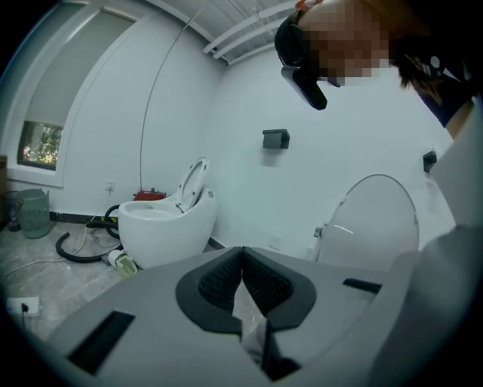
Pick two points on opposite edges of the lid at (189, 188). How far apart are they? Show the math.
True size ≈ 43.6 cm
Edges: (180, 209), (203, 157)
Size in pixels = √((203 - 180)² + (209 - 157)²) = 57 px
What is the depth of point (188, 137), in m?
1.36
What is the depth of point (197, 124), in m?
1.42
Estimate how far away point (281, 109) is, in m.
0.85
